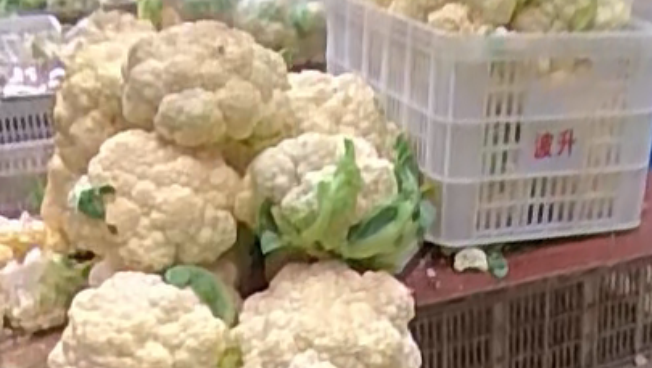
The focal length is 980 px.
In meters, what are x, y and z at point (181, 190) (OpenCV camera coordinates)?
(-0.155, 0.007, 1.061)

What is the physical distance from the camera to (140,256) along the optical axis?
1.055 meters

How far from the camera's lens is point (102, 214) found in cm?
104.5

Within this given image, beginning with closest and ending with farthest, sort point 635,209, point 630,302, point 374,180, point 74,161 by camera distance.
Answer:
point 374,180, point 74,161, point 635,209, point 630,302

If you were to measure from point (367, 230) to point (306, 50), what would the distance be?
1620mm

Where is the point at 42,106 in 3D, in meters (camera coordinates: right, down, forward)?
(-0.616, -0.168, 2.172)

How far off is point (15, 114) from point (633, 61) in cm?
137.3

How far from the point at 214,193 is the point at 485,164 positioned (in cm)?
44.5

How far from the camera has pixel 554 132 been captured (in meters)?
1.403

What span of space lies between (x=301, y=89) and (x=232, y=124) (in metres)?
0.173

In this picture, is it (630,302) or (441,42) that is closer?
(441,42)

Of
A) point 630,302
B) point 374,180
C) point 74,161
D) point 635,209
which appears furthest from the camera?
point 630,302

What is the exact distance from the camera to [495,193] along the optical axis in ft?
4.536

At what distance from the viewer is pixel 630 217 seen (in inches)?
58.65

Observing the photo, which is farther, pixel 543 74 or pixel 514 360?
pixel 514 360

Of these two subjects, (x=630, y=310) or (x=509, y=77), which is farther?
(x=630, y=310)

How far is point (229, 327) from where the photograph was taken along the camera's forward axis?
1036 mm

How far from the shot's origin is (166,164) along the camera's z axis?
1.073 m

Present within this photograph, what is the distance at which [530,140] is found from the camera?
1.395 meters

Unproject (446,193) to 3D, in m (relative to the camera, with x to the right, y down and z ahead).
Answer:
(0.166, 0.013, 1.348)

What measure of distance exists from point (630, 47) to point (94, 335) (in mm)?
865

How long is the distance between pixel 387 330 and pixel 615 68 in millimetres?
641

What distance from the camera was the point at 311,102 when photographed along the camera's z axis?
123.3cm
